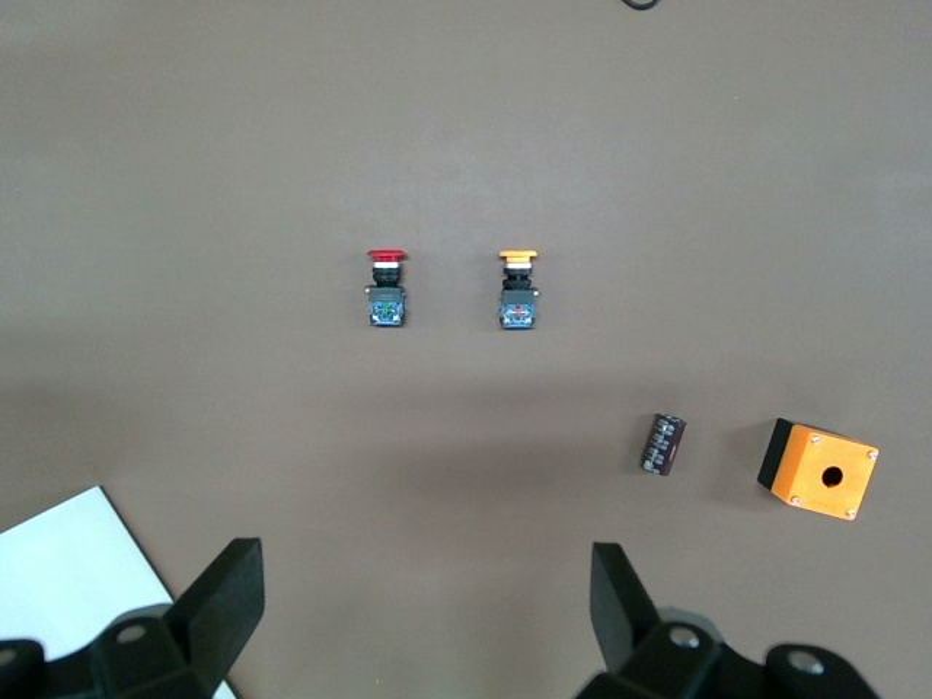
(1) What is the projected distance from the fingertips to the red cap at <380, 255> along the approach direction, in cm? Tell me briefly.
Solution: Something like 42.9 centimeters.
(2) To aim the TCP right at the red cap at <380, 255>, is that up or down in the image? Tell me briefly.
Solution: Move up in the image.
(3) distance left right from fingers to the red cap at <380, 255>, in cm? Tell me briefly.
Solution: Roughly 7.6 centimeters left.
